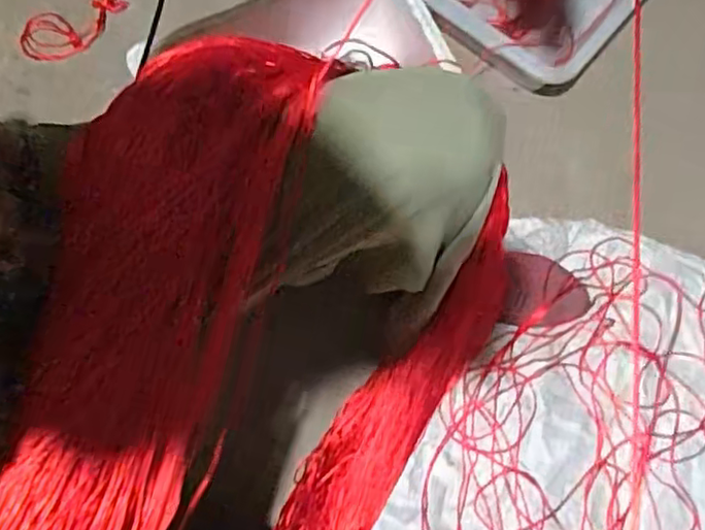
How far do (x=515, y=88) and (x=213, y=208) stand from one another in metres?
0.632

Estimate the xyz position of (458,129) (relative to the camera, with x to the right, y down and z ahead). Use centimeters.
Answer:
(6.2, -8.0, 39.1)

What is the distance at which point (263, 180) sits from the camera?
37.8cm

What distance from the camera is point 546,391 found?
800 mm

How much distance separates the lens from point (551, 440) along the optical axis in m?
0.781

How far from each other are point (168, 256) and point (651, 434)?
65.1cm

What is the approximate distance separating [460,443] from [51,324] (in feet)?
1.746

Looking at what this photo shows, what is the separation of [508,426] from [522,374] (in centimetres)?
6.4

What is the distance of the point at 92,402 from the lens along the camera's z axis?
15.34 inches

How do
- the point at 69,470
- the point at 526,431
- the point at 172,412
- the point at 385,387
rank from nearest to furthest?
the point at 69,470 → the point at 172,412 → the point at 385,387 → the point at 526,431

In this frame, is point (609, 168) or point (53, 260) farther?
point (609, 168)

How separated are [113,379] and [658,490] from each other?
66.1 cm

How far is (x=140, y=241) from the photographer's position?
0.384 m

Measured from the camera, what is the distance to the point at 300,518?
0.659m

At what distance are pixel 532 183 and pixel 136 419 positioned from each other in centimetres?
67.2

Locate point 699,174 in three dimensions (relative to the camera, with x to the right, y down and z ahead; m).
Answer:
(0.717, -0.186, 1.397)

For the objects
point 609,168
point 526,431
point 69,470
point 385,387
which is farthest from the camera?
point 609,168

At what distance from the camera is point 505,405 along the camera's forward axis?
0.790 metres

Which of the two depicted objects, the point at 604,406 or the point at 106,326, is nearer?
the point at 106,326

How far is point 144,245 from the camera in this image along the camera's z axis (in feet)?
1.264

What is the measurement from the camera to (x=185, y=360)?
401 mm

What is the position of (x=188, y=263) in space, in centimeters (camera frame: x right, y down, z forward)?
(-9.9, -0.1, 39.2)

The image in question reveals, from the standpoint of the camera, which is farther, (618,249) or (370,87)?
(618,249)
